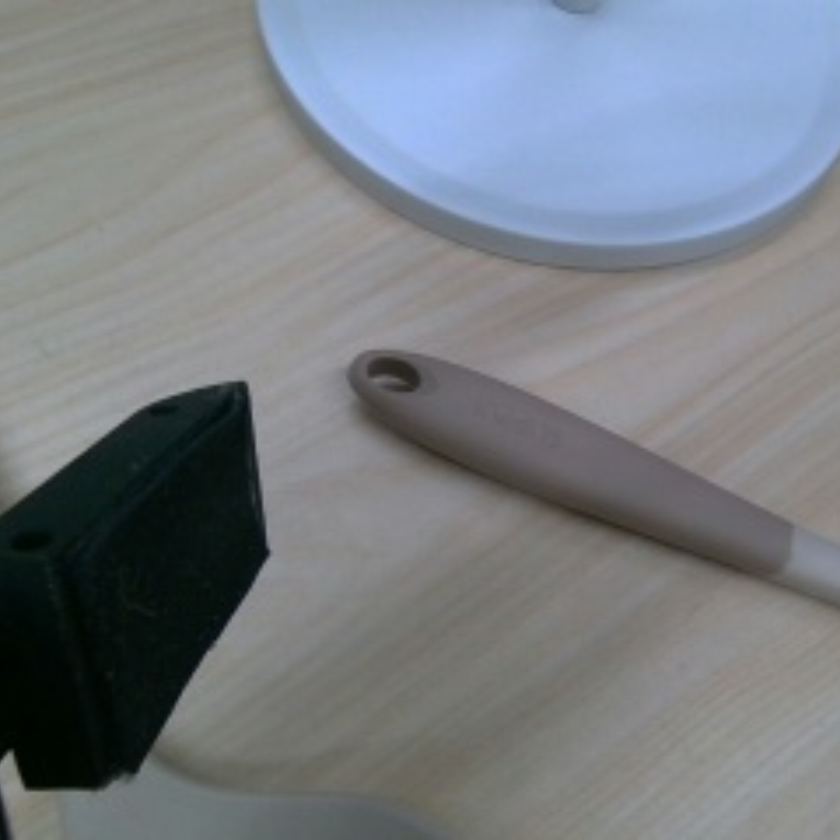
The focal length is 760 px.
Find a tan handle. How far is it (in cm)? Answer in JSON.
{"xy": [449, 407], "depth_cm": 18.6}
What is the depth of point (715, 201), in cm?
23.2
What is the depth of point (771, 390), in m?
0.220
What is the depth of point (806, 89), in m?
0.259
